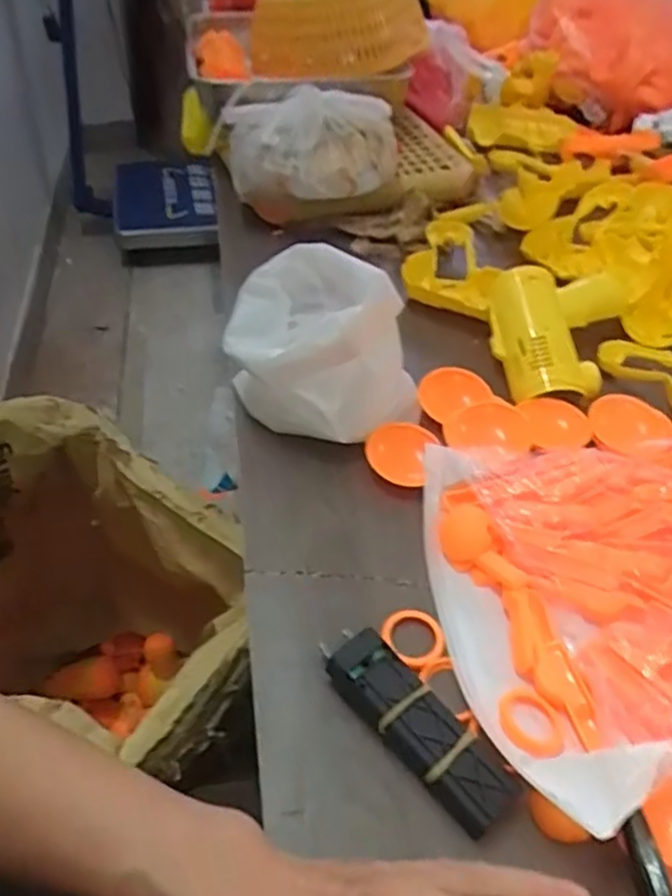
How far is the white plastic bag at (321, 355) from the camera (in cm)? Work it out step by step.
Endpoints: (320, 243), (320, 440)
Physical size ≈ 14.0 cm
Size in pixels = 440 - 243 = 197 px
Focal length ≈ 720 px
Distance from the camera = focal length × physical size / size in pixels = 720 × 14.0 / 197 = 51.2 cm
